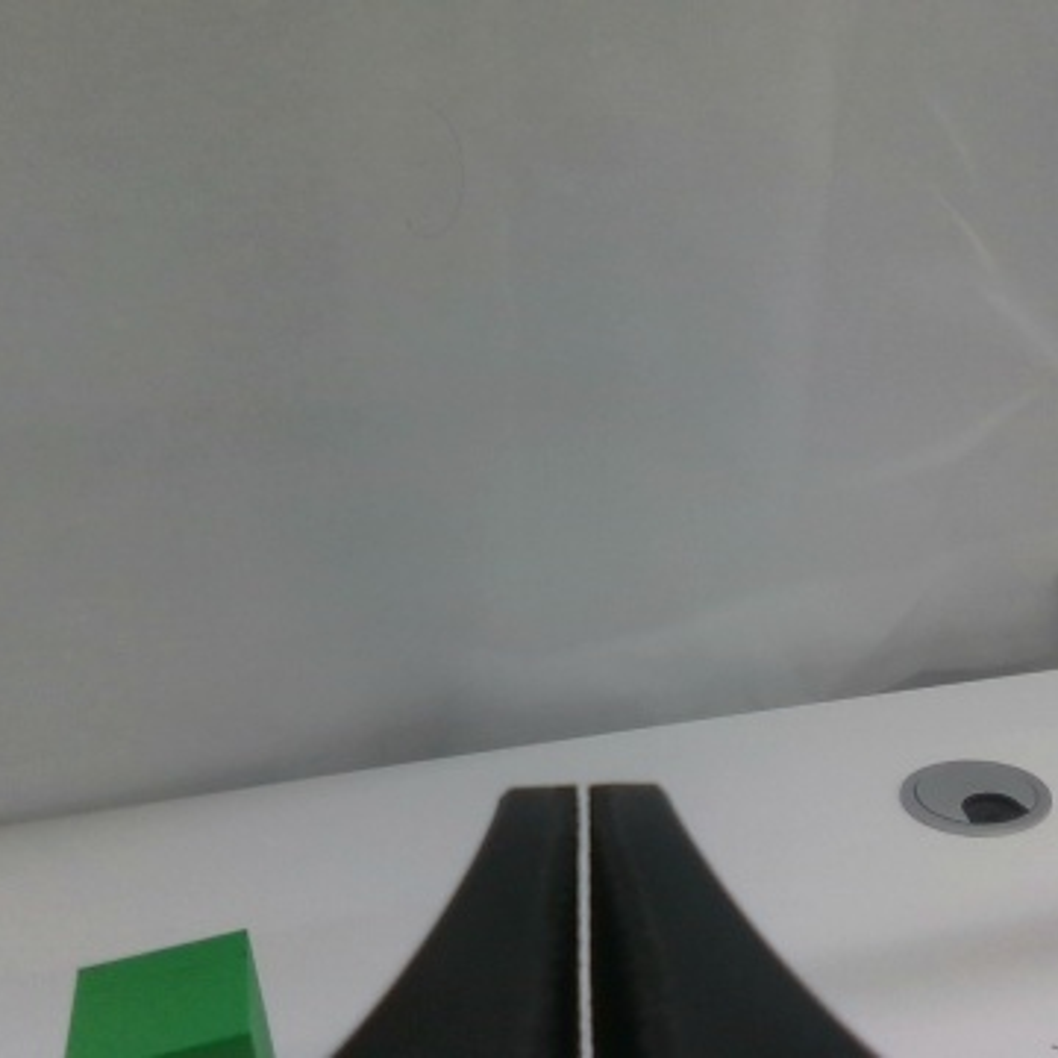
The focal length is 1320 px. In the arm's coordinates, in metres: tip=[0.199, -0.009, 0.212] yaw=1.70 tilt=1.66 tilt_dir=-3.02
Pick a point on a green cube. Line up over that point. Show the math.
Green cube: at (166, 1003)
Spot straight below the gripper: below the picture
Error right in the picture ≈ -0.122 m
Error up in the picture ≈ 0.207 m
Picture right, in the arm's axes = (cos(yaw), sin(yaw)) = (cos(1.70), sin(1.70)) = (-0.129, 0.992)
Picture up, in the arm's axes = (-sin(yaw), cos(yaw)) = (-0.992, -0.129)
Move = error right × picture right + error up × picture up = -0.122 × (-0.129, 0.992) + 0.207 × (-0.992, -0.129) = (-0.190, -0.148) m
Goal = tip + move = (0.199, -0.009) + (-0.190, -0.148) = (0.009, -0.157) m
Length of the move = √((-0.190)² + (-0.148)²) = 0.241 m
Lined up already (within 0.02 m)? 0.241 ≥ 0.02, so no
